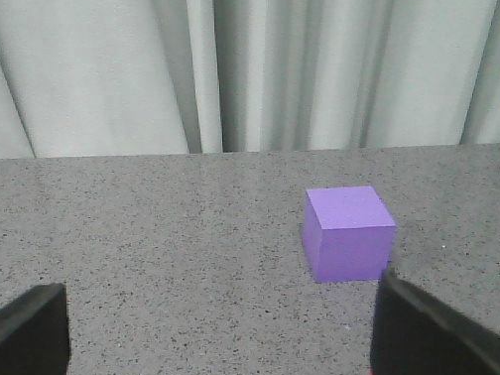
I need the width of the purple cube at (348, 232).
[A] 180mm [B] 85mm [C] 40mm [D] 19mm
[B]
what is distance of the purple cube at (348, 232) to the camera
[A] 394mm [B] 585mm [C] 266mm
[A]
